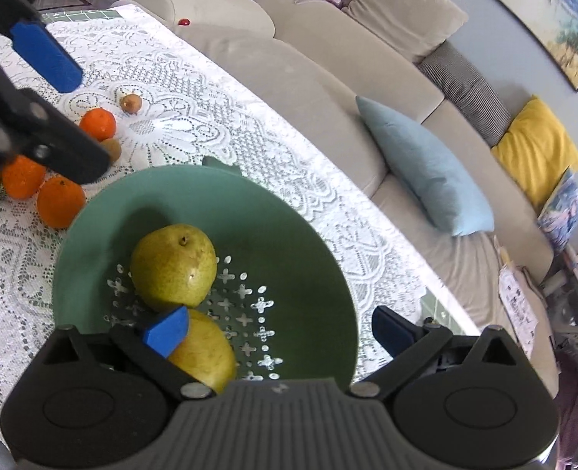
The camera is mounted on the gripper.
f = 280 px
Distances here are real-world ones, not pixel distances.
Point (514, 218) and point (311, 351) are 50 inches apart.
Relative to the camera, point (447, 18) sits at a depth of 33 inches.
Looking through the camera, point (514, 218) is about 39 inches away.
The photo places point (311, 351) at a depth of 8 inches.
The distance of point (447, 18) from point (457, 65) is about 9 inches.
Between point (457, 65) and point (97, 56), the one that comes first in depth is point (97, 56).
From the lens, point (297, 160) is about 18 inches away.
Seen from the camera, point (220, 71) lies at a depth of 20 inches.
